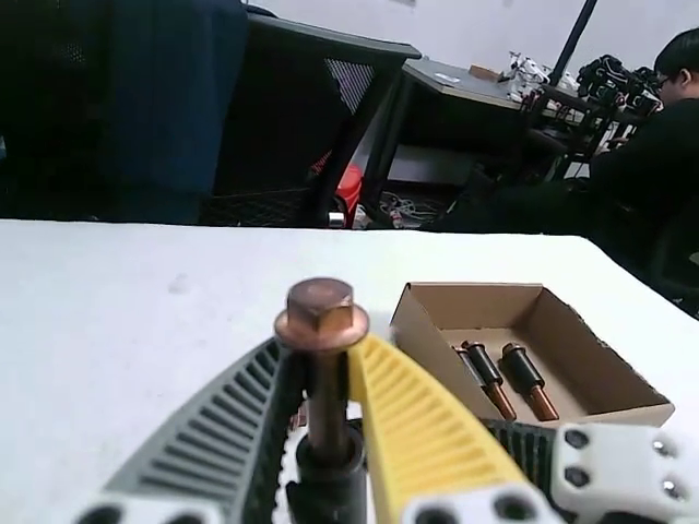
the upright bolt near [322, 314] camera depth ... 102 mm
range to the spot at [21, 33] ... 429 mm
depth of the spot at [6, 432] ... 249 mm
